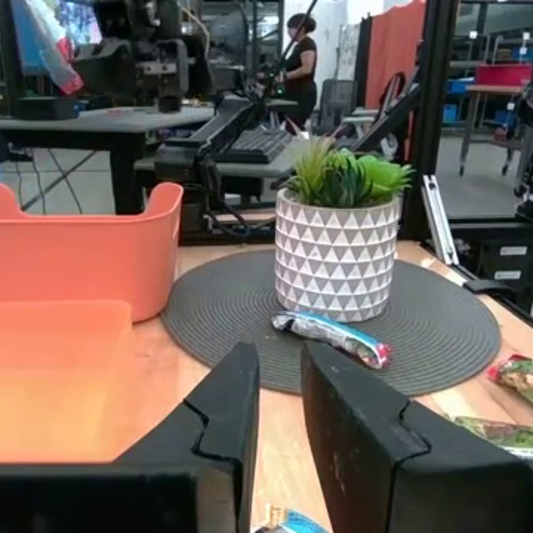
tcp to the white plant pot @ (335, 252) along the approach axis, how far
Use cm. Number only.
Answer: 37.1
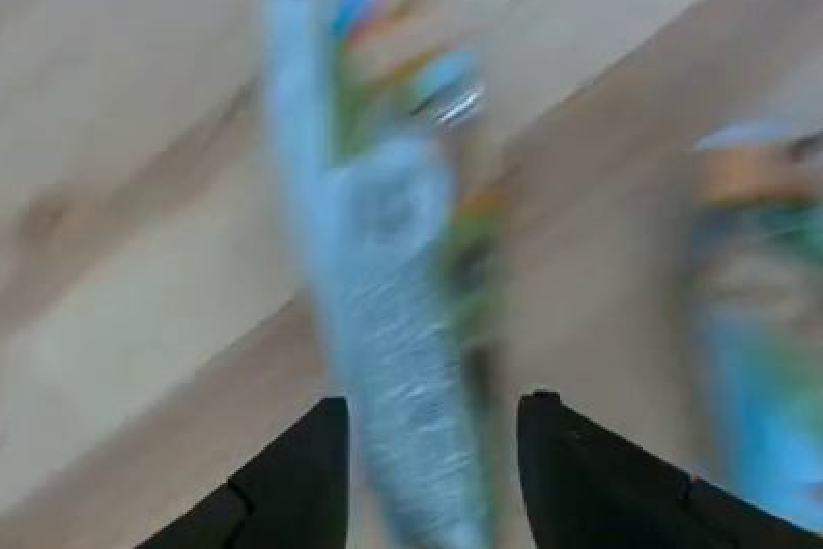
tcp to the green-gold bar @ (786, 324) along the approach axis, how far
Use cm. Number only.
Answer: 3.2
